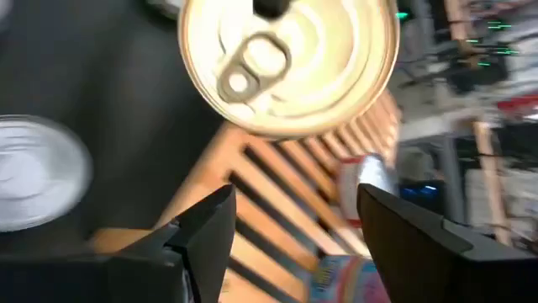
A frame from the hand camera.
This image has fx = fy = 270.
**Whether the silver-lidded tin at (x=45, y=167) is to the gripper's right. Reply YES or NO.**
NO

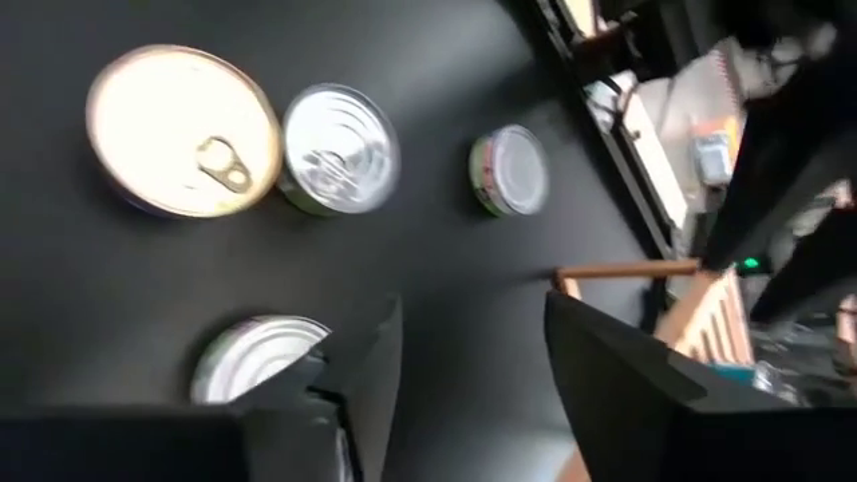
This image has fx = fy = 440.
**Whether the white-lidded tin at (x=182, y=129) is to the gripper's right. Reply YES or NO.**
NO

